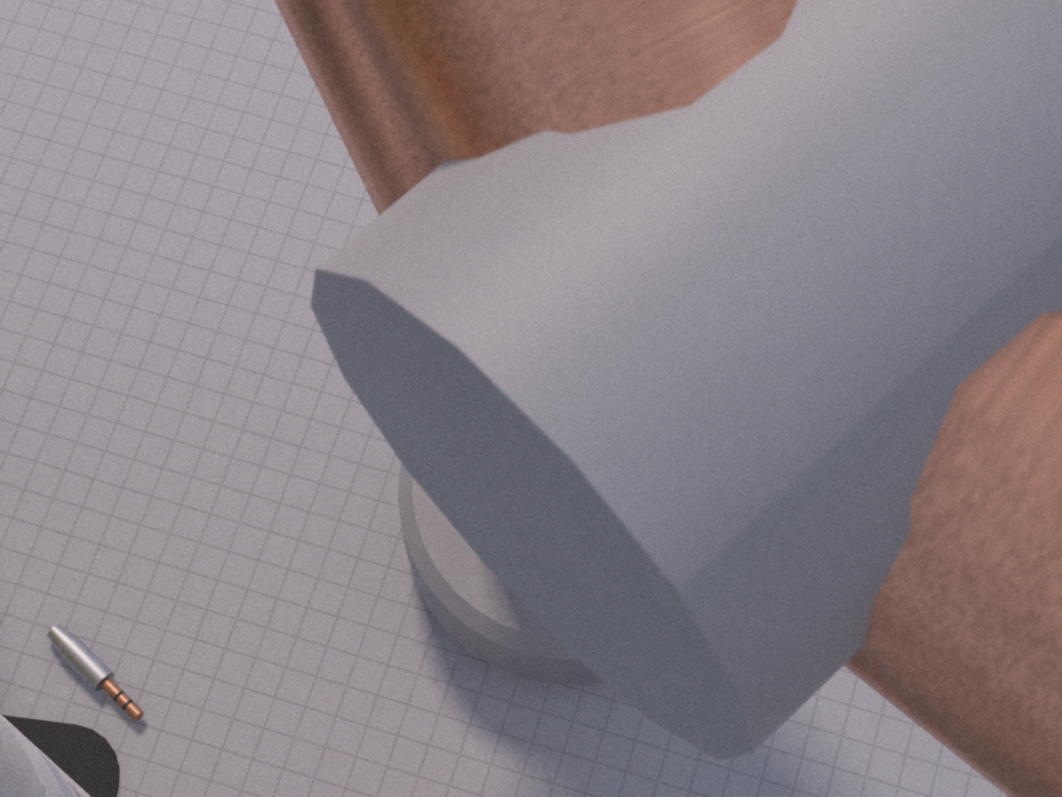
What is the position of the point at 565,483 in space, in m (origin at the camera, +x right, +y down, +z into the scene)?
(0.003, 0.008, 0.199)

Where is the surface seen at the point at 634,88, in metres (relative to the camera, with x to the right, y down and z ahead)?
(0.010, -0.031, 0.209)

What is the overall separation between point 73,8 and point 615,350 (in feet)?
1.574

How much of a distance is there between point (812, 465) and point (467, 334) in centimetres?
3.5

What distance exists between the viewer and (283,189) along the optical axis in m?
0.614

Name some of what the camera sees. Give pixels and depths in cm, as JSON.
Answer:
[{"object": "plug", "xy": [91, 669], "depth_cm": 55.5}]

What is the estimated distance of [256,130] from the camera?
2.038 ft

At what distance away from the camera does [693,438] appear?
19.5 cm

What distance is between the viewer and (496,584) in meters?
0.533

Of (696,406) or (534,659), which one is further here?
(534,659)

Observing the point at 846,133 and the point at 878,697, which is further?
the point at 878,697

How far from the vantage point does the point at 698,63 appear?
0.683 feet

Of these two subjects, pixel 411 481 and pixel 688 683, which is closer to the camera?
pixel 688 683

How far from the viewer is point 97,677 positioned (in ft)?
1.818

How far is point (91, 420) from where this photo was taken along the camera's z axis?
0.588 metres

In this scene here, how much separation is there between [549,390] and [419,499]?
1.148 ft

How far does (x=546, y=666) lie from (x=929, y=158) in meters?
0.350

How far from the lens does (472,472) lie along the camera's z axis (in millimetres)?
229
